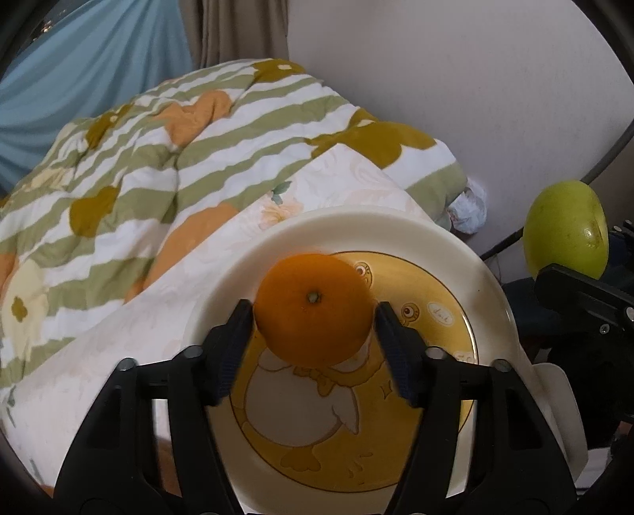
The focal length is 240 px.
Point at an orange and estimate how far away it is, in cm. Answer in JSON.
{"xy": [313, 306], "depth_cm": 9.4}
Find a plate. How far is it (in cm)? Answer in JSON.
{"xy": [304, 440], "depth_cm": 10.5}
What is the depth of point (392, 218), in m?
0.146
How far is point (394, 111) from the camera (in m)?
0.660
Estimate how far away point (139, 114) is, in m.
0.541
